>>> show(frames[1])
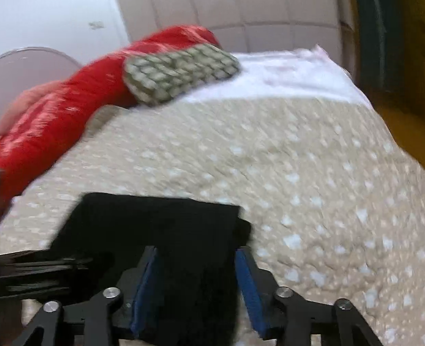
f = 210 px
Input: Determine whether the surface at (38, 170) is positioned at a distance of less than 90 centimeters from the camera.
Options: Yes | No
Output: Yes
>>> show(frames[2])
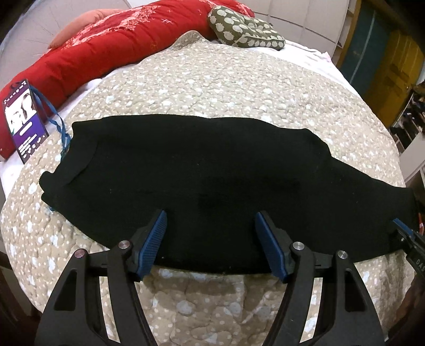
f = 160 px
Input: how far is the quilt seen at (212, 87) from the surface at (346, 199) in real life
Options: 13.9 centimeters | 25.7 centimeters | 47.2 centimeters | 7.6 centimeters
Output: 25.7 centimeters
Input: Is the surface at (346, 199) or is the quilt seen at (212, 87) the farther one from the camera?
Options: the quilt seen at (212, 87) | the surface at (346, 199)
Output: the quilt seen at (212, 87)
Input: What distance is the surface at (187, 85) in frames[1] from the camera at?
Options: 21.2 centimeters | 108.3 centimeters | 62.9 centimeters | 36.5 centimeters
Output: 62.9 centimeters
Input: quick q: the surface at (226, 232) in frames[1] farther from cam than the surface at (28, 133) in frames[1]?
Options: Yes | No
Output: No
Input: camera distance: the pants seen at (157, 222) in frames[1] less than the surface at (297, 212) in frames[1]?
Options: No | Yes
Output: Yes
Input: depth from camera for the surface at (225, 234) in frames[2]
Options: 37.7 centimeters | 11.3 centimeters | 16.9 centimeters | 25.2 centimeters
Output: 11.3 centimeters
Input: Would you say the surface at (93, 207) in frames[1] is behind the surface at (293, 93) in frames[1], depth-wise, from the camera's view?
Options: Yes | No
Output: No
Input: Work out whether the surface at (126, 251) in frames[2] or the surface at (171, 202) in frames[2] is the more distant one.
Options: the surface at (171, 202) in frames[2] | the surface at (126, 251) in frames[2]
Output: the surface at (171, 202) in frames[2]
